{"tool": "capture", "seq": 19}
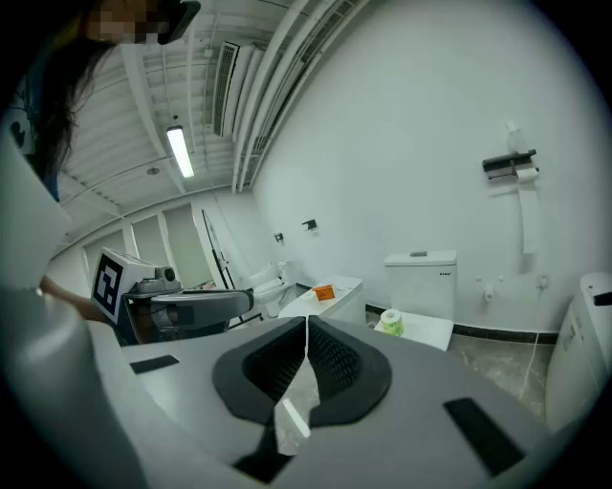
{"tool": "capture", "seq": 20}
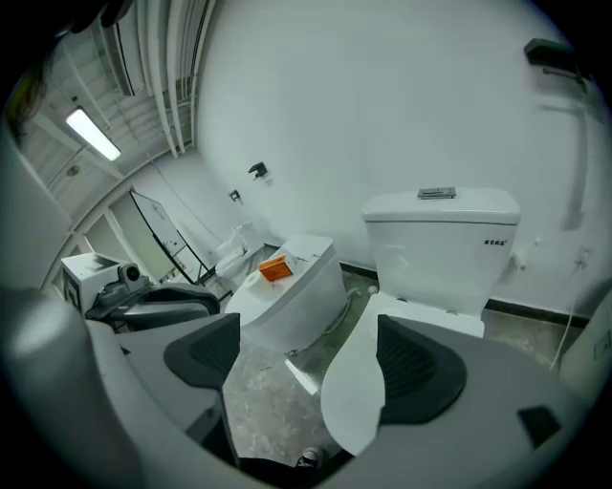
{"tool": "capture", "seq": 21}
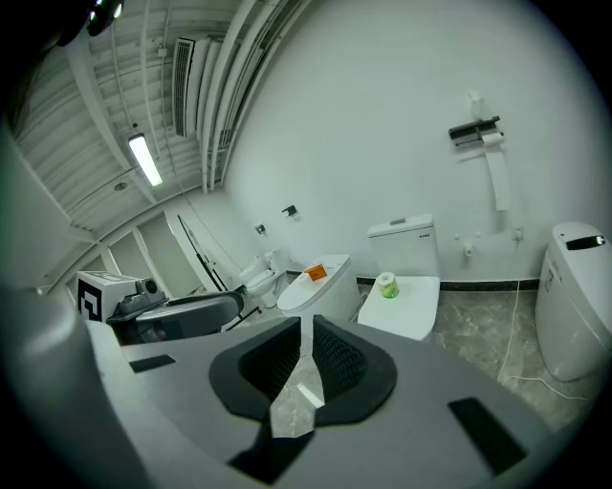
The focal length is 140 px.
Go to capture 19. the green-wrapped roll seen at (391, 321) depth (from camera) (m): 0.54
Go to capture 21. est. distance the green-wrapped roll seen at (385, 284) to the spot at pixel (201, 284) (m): 3.58
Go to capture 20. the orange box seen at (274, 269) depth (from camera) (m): 0.67
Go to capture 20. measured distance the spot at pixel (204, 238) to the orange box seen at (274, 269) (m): 2.85
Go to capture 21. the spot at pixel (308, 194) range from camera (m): 1.48
